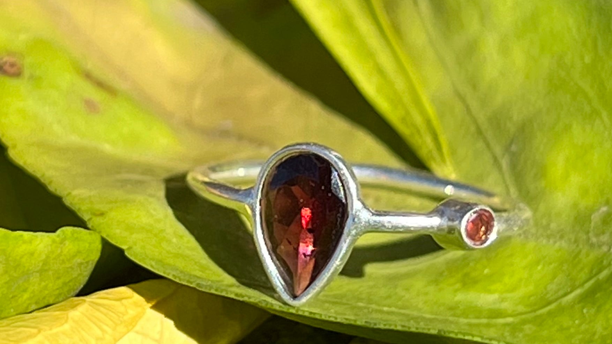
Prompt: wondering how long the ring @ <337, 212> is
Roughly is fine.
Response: 2 centimeters

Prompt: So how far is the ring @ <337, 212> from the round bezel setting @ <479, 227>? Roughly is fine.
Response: 1 centimeter

